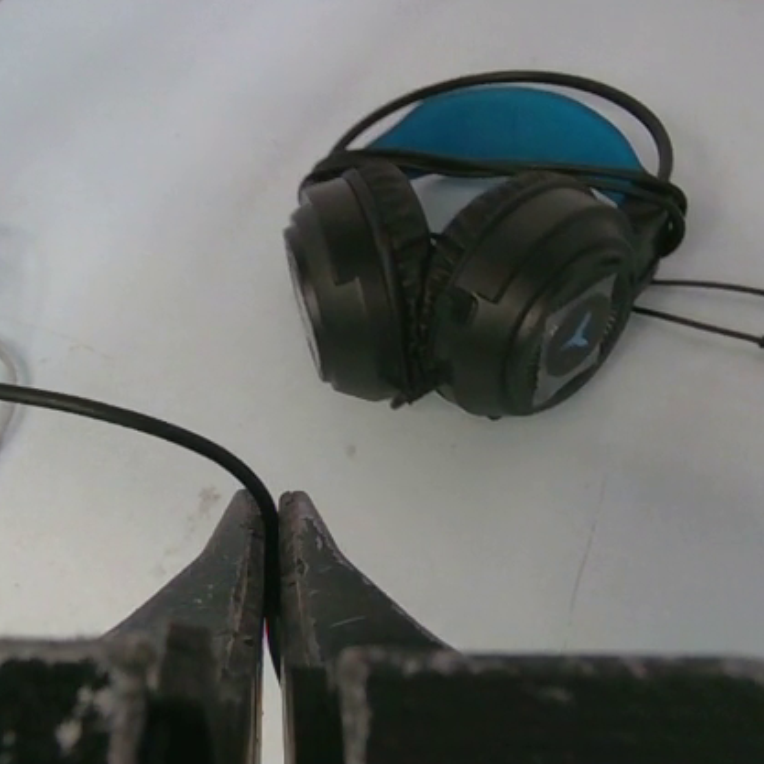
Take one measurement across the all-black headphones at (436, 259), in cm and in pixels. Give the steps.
Physical size ≈ 17.3 cm
Edge pixels: (297, 296), (683, 196)
Size in pixels = √((683 − 297)² + (296 − 196)²) = 399 px
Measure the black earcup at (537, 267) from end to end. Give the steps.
Physical size ≈ 9.8 cm
Edge pixels: (467, 409), (580, 183)
Size in pixels = √((580 − 467)² + (409 − 183)²) = 253 px
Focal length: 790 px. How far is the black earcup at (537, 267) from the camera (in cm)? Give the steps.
Distance from the camera = focal length × physical size / size in pixels = 790 × 9.8 / 253 = 30.6 cm
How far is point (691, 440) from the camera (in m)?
0.332
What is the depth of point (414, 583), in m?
0.328
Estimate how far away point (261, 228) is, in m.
0.468
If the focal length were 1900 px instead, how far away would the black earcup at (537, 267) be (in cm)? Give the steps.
Distance from the camera = focal length × physical size / size in pixels = 1900 × 9.8 / 253 = 73.6 cm
